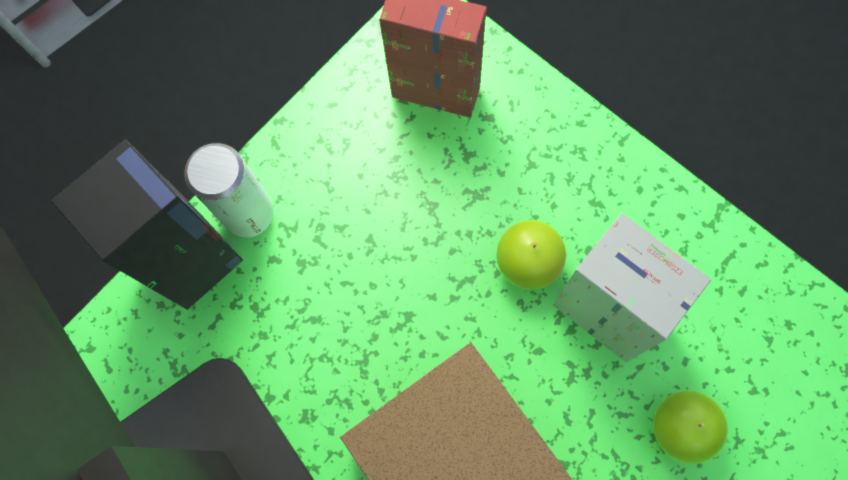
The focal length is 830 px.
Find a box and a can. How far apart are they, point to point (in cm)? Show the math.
Box: at (146, 227), depth ~ 64.0 cm
Can: at (229, 189), depth ~ 72.3 cm
Gap in the image plane ~ 5.6 cm
Depth gap = 72.3 - 64.0 = 8.3 cm
Total distance = sqrt(gap in the image plane**2 + depth gap**2) = sqrt(5.6**2 + 8.3**2) = 10.0 cm
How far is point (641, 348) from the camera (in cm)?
72.5
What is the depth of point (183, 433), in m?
0.79
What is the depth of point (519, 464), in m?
0.69
